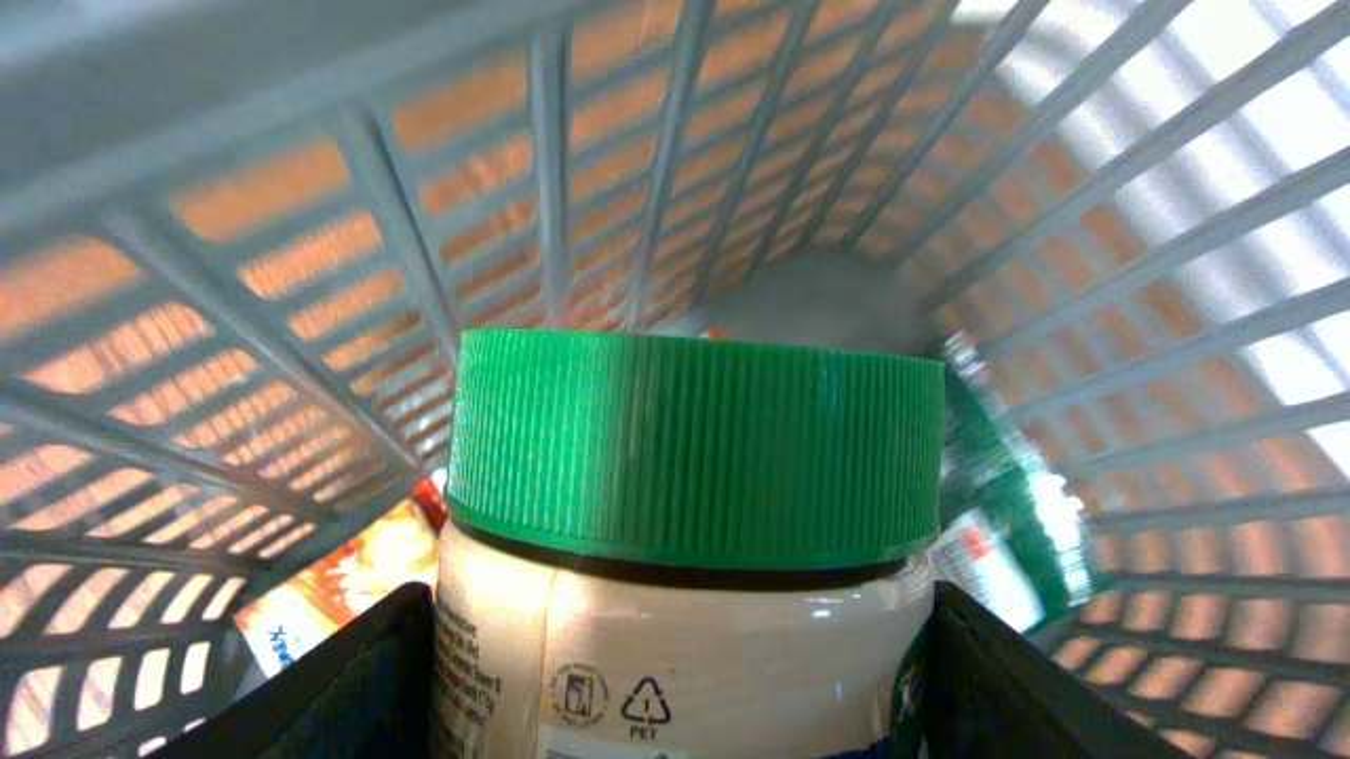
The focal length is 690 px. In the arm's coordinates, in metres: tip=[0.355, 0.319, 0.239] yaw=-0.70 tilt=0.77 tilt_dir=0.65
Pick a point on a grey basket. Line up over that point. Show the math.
Grey basket: at (321, 182)
Where the gripper would land: (673, 623)
Error right in the image ≈ -0.060 m
Error up in the image ≈ 0.073 m
Image right, in the arm's axes = (cos(yaw), sin(yaw)) = (cos(-0.70), sin(-0.70)) = (0.765, -0.644)
Image up, in the arm's axes = (-sin(yaw), cos(yaw)) = (0.644, 0.765)
Move = error right × image right + error up × image up = -0.060 × (0.765, -0.644) + 0.073 × (0.644, 0.765) = (0.001, 0.094) m
Goal = tip + move = (0.355, 0.319) + (0.001, 0.094) = (0.356, 0.413) m
Distance to move = √(0.001² + 0.094²) = 0.094 m
Lined up before the move (within 0.02 m)? 0.094 ≥ 0.02, so no
